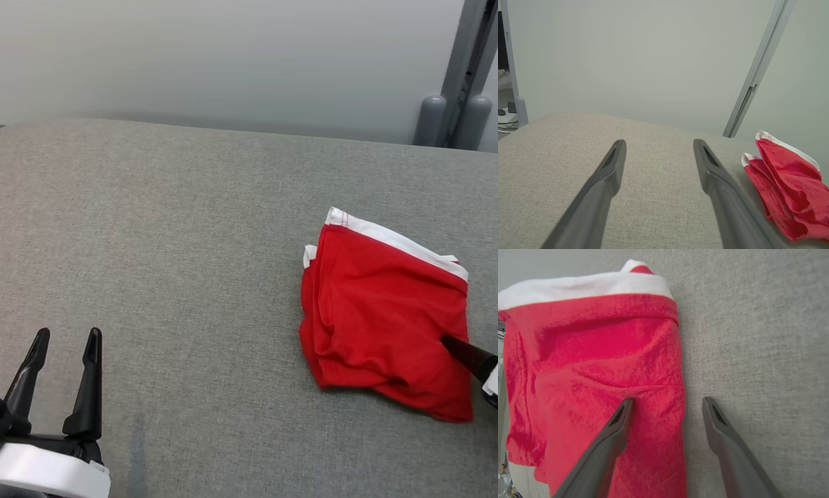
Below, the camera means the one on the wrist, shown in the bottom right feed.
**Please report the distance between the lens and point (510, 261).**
~23.4 inches.

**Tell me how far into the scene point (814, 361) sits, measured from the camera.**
~2.9 inches.

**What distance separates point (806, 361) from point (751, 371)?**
~1.0 inches.

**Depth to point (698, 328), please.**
~4.9 inches.

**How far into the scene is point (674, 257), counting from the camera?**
~6.1 inches.

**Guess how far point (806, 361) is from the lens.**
~3.0 inches.

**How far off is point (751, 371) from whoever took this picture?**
~3.6 inches.

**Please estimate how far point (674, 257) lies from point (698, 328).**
~3.0 inches.

